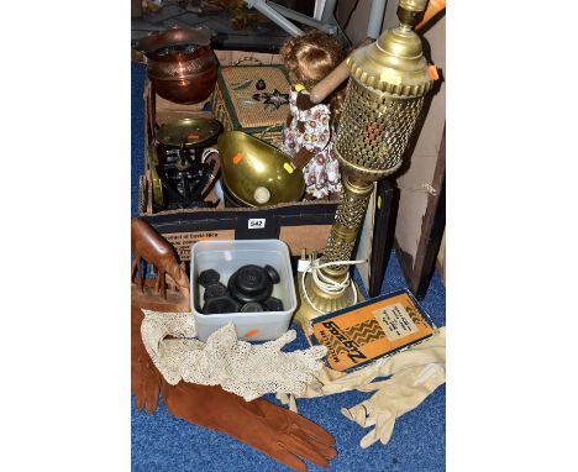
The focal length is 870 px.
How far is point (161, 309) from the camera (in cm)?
167.9
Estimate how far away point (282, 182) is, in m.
1.805
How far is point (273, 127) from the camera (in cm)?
199.3
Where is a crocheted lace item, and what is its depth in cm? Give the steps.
Pixel: (227, 357)
Edge pixels: (143, 340), (314, 377)
Apparent size = √((314 - 143)² + (377 - 340)²) = 175 px
Physical size ≈ 31.8 cm
Depth = focal length × physical size / apparent size = 870 × 31.8 / 175 = 158.1 cm
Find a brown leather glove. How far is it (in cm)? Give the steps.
Pixel: (142, 367)
Edge pixels: (132, 304), (150, 413)
Apparent size = √((150 - 132)² + (413 - 304)²) = 110 px
Physical size ≈ 20.1 cm
Depth = focal length × physical size / apparent size = 870 × 20.1 / 110 = 159.0 cm
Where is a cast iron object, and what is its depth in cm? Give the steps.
Pixel: (185, 161)
Edge pixels: (179, 206), (192, 119)
Apparent size = √((192 - 179)² + (206 - 119)²) = 88 px
Physical size ≈ 19.2 cm
Depth = focal length × physical size / apparent size = 870 × 19.2 / 88 = 189.8 cm
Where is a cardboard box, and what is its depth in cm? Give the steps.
Pixel: (262, 219)
Edge pixels: (146, 152), (385, 261)
Apparent size = √((385 - 146)² + (261 - 152)²) = 263 px
Physical size ≈ 52.3 cm
Depth = focal length × physical size / apparent size = 870 × 52.3 / 263 = 173.0 cm
